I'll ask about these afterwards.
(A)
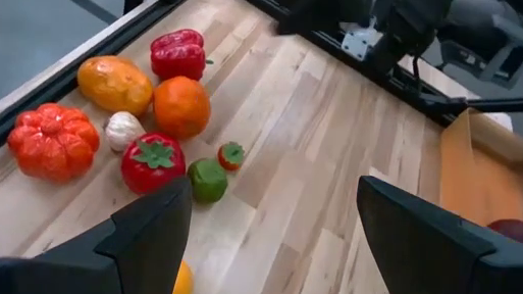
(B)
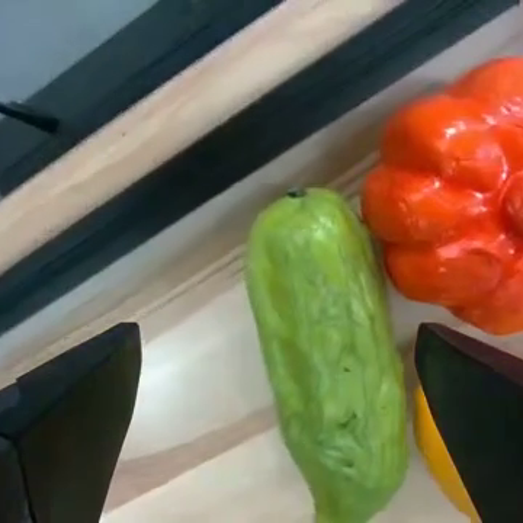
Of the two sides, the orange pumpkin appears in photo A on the left.
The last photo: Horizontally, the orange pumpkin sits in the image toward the right.
